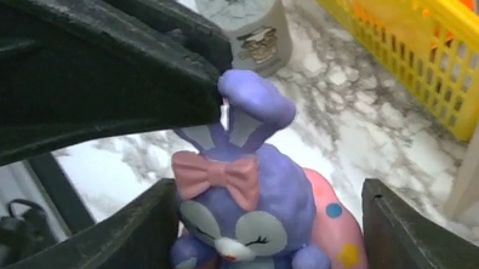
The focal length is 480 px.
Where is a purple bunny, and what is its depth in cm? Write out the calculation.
Location: (247, 210)
Edges: (180, 210), (315, 210)
Apparent span = 315 − 180 = 135 px
True span ≈ 3.3 cm
Depth = focal length × true span / apparent span = 480 × 3.3 / 135 = 11.7 cm
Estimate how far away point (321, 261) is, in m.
0.085
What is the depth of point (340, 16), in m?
0.657
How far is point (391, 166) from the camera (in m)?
0.573
